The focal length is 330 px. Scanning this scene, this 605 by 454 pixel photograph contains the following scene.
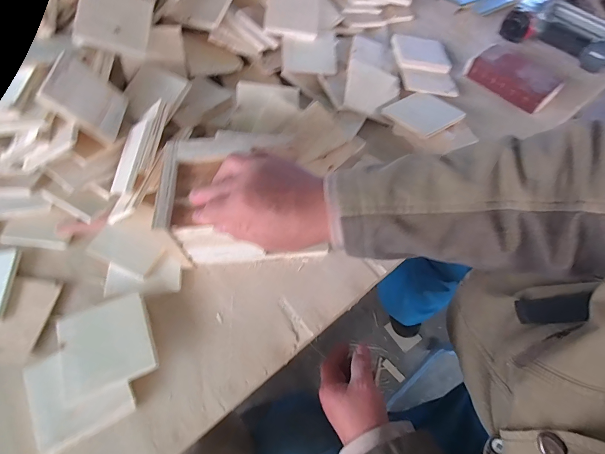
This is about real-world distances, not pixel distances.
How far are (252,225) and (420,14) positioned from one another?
701 mm

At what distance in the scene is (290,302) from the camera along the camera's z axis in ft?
1.385

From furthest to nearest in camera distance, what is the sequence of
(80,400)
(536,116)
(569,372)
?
(536,116) > (80,400) > (569,372)

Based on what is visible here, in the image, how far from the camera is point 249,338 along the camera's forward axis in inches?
15.63

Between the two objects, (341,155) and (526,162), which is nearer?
(526,162)

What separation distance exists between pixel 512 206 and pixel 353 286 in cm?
21.3

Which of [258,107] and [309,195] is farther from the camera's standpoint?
[258,107]

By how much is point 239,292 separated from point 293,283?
69mm

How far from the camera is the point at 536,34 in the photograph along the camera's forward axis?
0.645 m

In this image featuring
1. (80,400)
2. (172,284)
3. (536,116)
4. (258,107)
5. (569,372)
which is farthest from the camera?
(536,116)

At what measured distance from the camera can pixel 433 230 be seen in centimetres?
28.9

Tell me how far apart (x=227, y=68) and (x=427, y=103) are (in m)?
0.353

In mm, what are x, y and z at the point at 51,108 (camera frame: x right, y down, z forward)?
(-304, -143, 404)

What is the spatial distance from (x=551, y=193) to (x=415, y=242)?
108mm

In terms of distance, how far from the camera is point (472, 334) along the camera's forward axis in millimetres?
456

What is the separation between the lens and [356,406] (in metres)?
0.395

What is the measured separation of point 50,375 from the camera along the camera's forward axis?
35.5cm

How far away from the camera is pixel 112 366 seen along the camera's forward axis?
361mm

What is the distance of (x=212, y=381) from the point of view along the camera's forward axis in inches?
14.79

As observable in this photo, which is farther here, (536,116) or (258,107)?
(536,116)

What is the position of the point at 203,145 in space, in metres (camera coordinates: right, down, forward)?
(-0.121, -0.100, 0.406)

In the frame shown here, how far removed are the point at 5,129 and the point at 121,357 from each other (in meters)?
0.325

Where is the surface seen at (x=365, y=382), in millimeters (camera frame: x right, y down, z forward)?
(78, 193, 413)
